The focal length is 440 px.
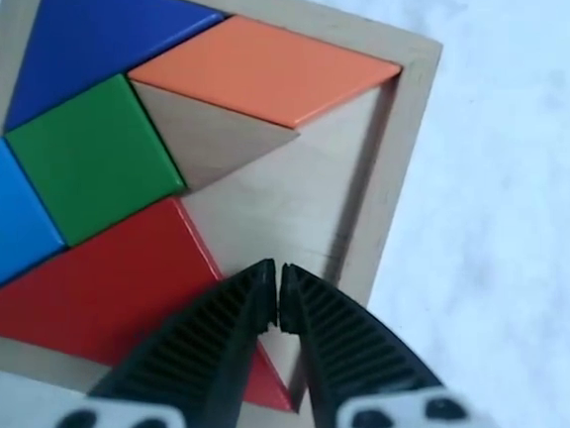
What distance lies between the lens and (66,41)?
5.19 inches

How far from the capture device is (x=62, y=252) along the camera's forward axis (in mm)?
133

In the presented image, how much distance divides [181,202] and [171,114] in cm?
2.7

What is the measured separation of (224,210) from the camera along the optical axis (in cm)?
13.8

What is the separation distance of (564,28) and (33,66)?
16.7 cm

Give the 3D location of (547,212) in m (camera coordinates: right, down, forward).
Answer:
(0.087, 0.000, 0.146)

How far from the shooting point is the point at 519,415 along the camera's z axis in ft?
0.473

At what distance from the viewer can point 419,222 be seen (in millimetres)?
142

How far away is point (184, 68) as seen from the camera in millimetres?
133

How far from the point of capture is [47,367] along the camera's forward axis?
13.4cm

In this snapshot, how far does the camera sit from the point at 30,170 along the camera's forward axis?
0.428 ft

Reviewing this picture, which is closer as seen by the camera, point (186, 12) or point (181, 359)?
point (181, 359)

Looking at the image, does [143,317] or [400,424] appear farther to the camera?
[143,317]

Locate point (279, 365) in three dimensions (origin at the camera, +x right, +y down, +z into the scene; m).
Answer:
(-0.002, 0.046, 0.137)

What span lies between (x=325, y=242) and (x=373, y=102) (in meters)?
0.047

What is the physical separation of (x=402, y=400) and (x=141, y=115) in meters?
0.103

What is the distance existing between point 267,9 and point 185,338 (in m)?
0.098

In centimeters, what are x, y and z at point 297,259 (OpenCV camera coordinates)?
(0.4, 1.4, 13.9)

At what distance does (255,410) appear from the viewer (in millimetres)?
135

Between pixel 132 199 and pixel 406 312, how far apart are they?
0.091 meters

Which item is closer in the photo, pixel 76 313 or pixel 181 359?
pixel 181 359
